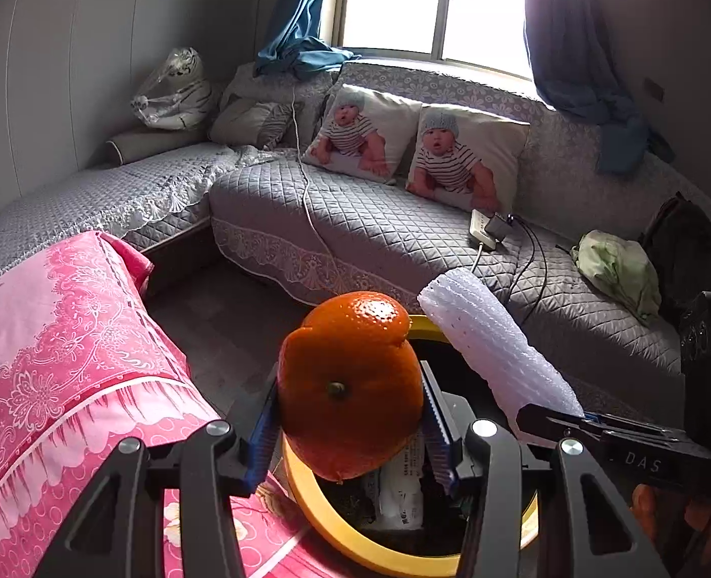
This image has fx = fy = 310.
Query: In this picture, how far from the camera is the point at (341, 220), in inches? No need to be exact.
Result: Roughly 30in.
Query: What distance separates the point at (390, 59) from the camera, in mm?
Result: Around 1374mm.
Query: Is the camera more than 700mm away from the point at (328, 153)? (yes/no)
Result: yes
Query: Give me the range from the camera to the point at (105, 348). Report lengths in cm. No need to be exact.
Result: The camera is 22cm from the point at (105, 348).
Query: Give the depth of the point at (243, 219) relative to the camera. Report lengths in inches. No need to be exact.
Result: Roughly 36in from the viewpoint.
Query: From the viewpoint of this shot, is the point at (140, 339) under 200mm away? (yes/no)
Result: no
